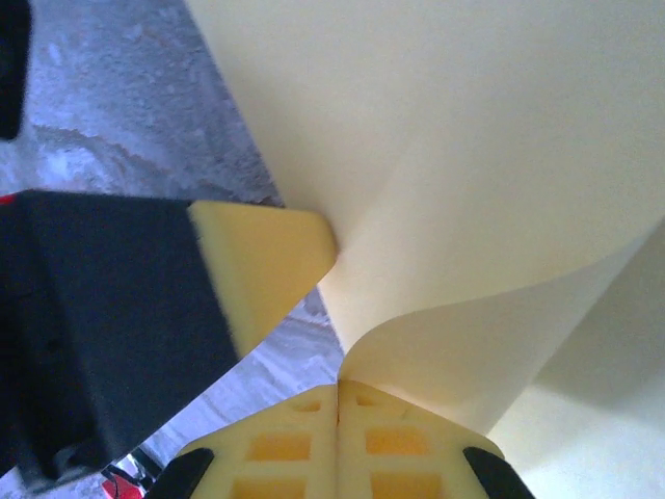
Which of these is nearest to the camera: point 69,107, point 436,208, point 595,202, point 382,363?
point 595,202

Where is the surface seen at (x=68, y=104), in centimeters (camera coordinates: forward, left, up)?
(20.3, 13.4, 7.4)

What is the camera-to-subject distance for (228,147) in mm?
129

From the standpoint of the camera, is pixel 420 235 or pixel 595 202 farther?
pixel 420 235

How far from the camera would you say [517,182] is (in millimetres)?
75

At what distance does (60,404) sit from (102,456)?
0.015 meters

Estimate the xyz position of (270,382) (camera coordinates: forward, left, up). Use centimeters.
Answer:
(17.4, 2.7, -5.7)

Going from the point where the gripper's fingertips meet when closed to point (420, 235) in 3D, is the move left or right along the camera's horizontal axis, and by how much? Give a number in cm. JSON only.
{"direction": "right", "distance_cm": 1.9}

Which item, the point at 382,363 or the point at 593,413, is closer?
the point at 593,413

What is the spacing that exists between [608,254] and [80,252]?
9.9 centimetres

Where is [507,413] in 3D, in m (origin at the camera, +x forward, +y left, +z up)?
(0.097, -0.042, -0.039)

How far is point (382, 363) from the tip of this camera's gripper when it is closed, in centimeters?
2.9

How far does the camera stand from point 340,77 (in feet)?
0.301

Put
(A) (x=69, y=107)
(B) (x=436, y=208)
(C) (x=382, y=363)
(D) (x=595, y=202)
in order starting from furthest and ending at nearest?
(A) (x=69, y=107)
(C) (x=382, y=363)
(B) (x=436, y=208)
(D) (x=595, y=202)

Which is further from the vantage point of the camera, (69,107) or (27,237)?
(69,107)

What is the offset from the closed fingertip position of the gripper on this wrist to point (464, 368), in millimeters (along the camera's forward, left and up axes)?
(7, -32, 6)

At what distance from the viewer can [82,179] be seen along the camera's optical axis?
231mm

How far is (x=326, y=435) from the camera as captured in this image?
0.221 feet

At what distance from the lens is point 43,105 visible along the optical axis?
22.8 cm

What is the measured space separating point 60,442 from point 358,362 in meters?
0.077

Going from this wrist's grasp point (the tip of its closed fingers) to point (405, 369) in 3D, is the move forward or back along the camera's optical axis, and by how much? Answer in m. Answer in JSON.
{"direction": "forward", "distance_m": 0.021}

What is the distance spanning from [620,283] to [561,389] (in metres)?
0.028

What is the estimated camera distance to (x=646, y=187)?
63mm

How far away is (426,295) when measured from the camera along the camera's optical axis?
100 mm

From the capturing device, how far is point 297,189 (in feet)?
0.380
